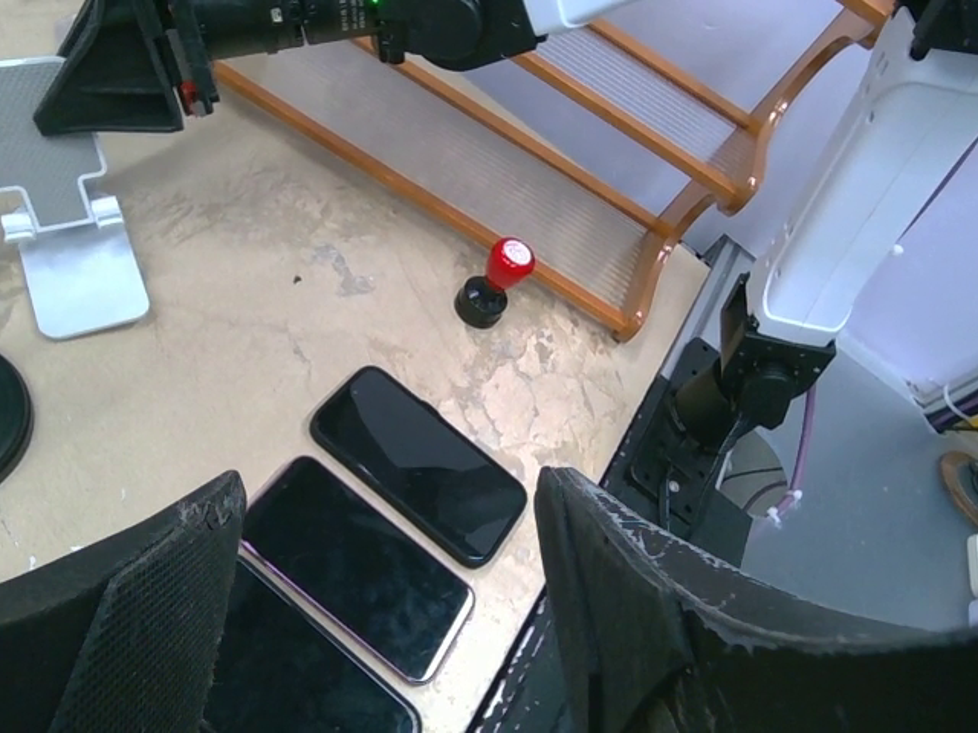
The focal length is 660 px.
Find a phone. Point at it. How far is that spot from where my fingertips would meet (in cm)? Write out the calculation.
Where the fingertips would meet: at (403, 484), depth ≈ 14.8 cm
Phone: at (385, 434), depth ≈ 45.4 cm
Ahead = object depth − fingertip depth = 45.4 − 14.8 = 30.6 cm
Right of the fingertips ≈ -2.8 cm
Down from the fingertips ≈ 1.7 cm
Distance = √(ahead² + right² + down²) = √(30.6² + (-2.8)² + 1.7²) = 30.8 cm
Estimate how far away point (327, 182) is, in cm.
57.4
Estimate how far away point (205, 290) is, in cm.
46.7
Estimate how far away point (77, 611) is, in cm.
7.8
